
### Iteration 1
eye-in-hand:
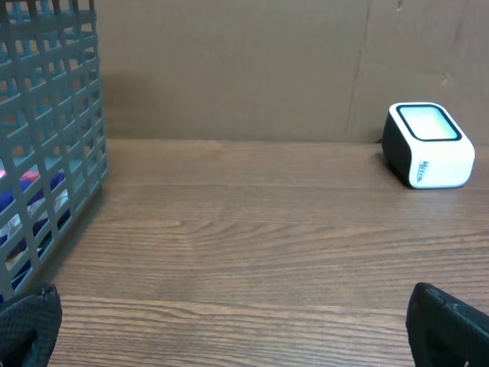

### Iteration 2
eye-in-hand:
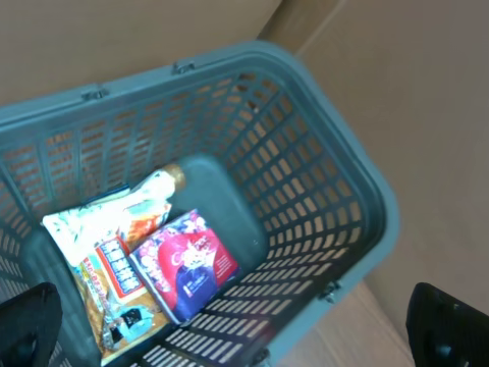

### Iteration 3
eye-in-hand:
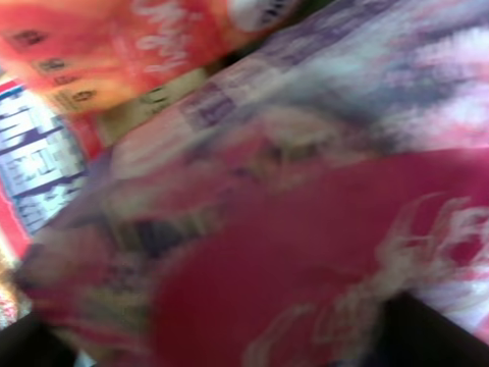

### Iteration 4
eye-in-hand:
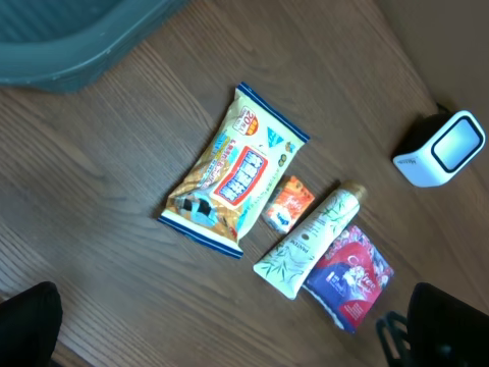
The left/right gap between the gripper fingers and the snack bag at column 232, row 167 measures 0.005 metres to the right.
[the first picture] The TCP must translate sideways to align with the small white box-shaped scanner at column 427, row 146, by 0.267 metres to the right.
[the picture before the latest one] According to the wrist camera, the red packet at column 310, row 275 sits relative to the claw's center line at 0.030 metres up.
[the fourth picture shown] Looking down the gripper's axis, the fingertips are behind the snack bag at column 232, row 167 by 0.339 metres.
